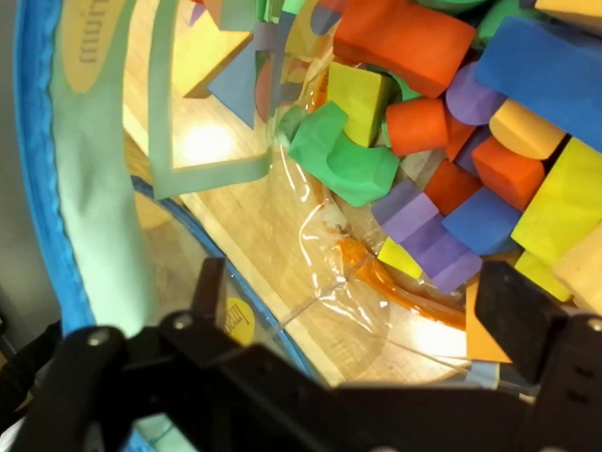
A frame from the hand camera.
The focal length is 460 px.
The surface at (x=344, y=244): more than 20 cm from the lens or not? Yep.
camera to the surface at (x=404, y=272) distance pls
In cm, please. 38.0 cm.
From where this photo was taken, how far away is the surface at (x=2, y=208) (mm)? 2040 mm.
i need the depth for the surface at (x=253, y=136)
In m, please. 0.270 m.
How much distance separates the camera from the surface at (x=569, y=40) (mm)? 223 mm.
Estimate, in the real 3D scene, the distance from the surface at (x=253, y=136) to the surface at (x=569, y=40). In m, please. 0.163 m.
